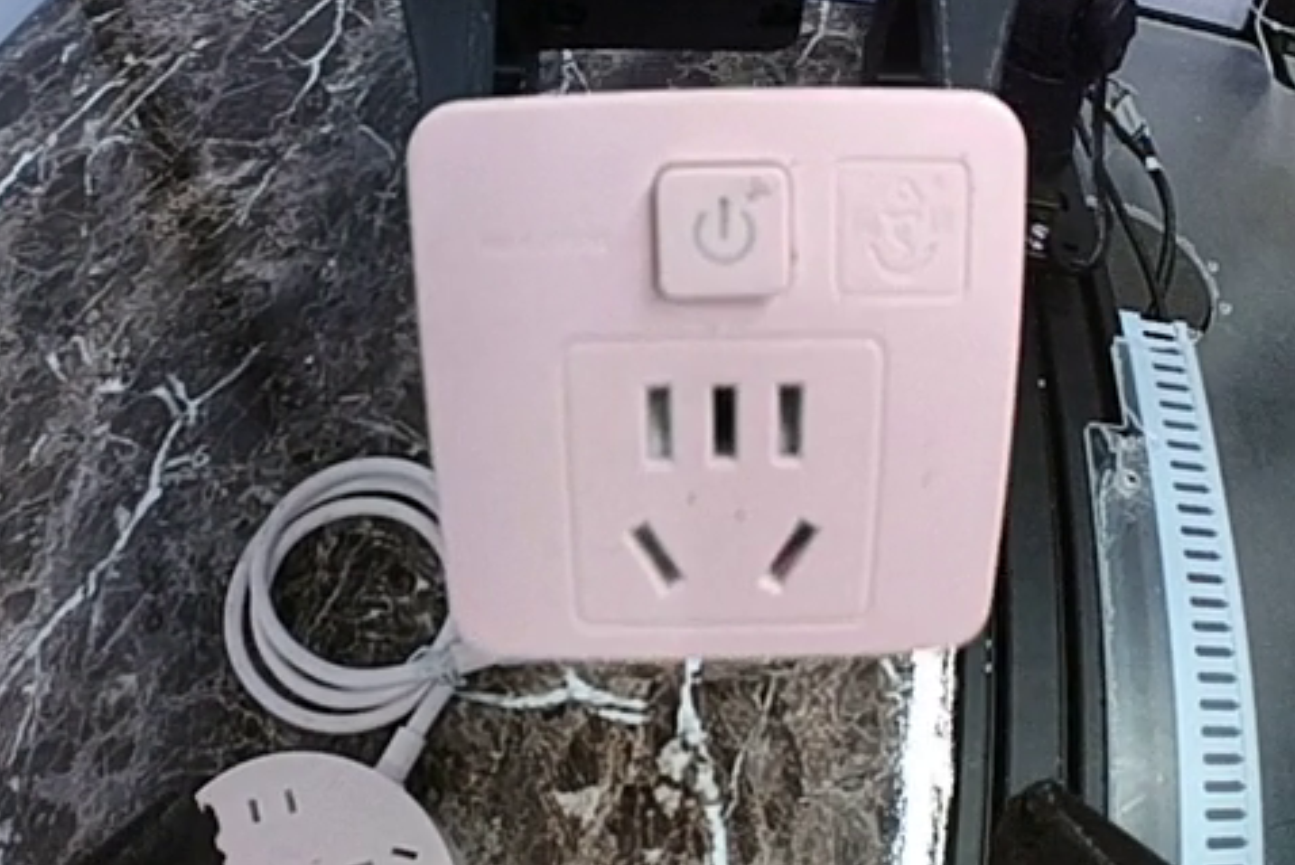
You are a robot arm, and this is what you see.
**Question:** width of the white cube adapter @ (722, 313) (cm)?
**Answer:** about 5.7 cm

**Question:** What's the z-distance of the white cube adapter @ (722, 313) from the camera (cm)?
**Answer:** about 8.5 cm

